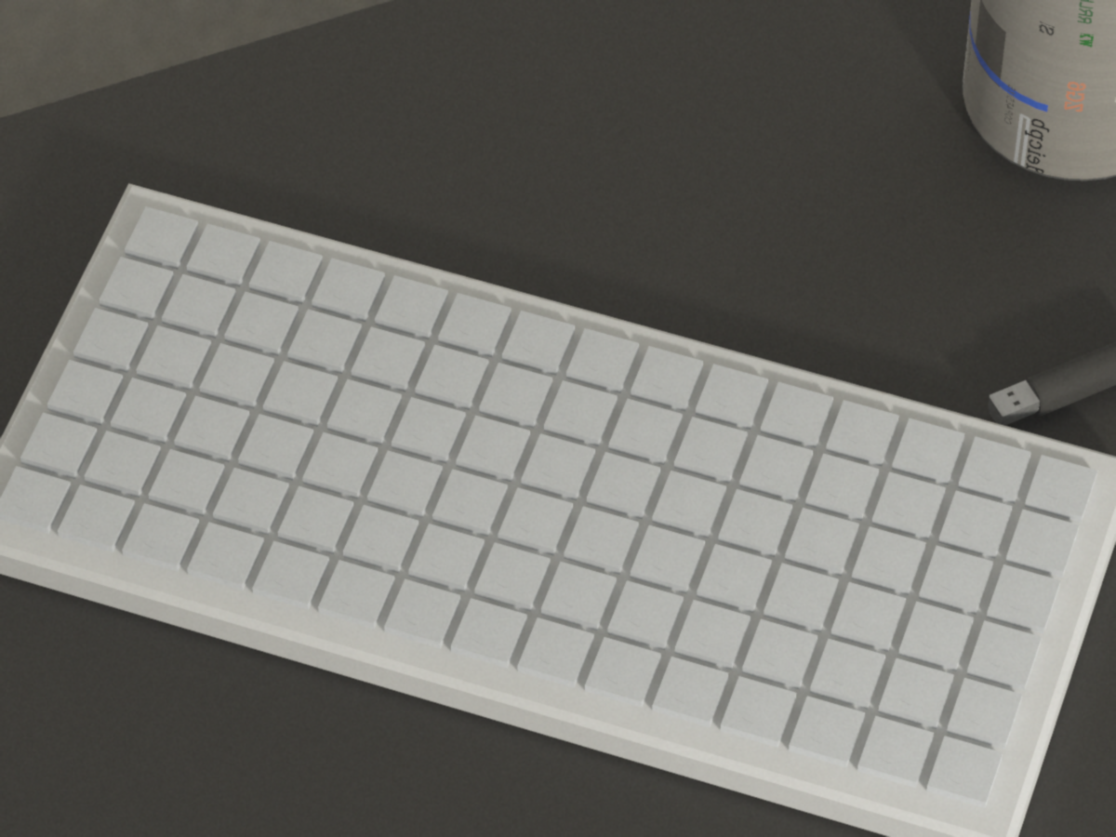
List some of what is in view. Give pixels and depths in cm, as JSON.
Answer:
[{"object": "keyboard", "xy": [559, 520], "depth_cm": 125.0}]

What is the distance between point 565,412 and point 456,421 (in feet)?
0.100

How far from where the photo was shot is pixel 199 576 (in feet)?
4.076

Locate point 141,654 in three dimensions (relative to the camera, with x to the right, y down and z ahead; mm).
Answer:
(-113, 64, 1246)

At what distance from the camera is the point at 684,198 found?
4.376 feet

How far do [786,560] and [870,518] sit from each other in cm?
2.7

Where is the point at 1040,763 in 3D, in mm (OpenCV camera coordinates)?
(128, 92, 1216)

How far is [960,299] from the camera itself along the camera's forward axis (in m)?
1.313

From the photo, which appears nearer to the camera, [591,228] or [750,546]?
[750,546]

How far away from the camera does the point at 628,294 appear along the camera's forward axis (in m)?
1.314

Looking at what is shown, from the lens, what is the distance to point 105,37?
5.212 feet

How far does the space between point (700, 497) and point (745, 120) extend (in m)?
0.147

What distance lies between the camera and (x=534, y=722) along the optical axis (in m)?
1.225

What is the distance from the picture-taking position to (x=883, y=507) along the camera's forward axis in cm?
125.2

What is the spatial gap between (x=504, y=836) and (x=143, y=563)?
12.6 centimetres

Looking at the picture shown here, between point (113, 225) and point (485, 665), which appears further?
point (113, 225)

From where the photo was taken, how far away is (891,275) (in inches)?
51.87
